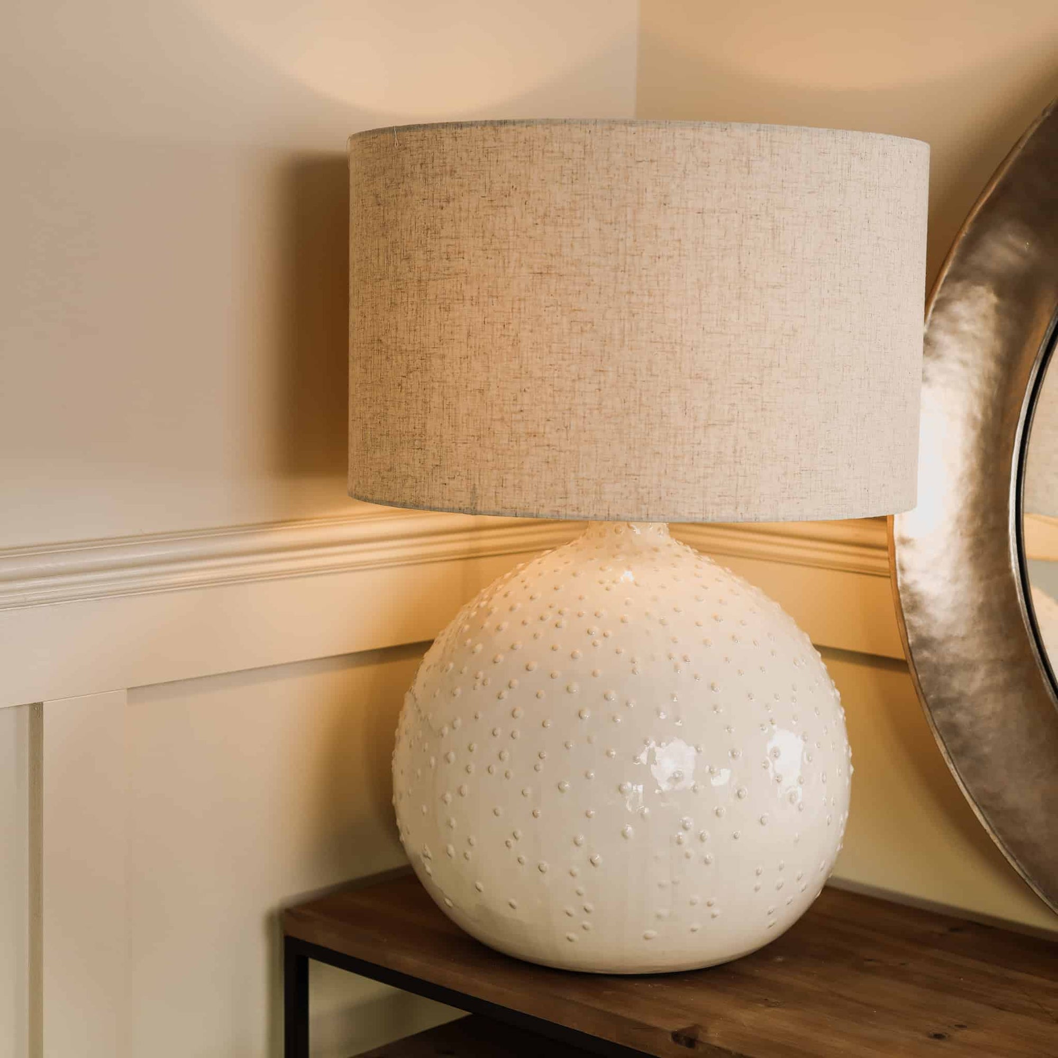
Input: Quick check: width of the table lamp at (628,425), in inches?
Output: 16.1 inches
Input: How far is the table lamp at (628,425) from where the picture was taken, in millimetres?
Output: 1492 millimetres
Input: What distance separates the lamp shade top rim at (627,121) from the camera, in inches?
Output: 58.2 inches
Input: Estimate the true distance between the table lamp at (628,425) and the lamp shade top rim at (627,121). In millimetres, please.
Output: 209 millimetres
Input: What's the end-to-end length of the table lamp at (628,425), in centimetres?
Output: 61.5 centimetres
